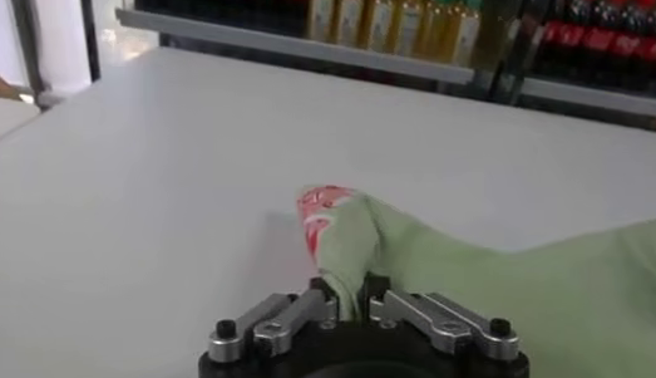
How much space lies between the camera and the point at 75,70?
5.617 ft

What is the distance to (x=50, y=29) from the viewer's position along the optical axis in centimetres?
161.8

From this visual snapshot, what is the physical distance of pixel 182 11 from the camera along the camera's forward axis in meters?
0.977

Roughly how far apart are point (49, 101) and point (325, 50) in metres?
1.457

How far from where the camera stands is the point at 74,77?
1.725m

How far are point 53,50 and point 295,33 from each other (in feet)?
4.152

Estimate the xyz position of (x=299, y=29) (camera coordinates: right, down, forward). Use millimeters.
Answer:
(-70, -384, 986)

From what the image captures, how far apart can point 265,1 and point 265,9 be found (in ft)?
0.061

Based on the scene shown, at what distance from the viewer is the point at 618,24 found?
0.961 m

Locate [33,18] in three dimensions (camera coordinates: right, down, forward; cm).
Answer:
(-116.5, -67.3, 159.6)

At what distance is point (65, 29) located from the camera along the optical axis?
63.67 inches

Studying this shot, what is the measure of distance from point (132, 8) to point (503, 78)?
2.906 ft

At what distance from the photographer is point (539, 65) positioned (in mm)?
1020

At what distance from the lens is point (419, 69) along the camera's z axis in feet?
3.321

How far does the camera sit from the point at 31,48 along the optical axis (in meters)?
1.653

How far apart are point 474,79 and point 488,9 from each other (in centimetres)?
16.6

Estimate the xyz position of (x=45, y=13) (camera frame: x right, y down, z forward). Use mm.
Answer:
(-1109, -689, 1586)
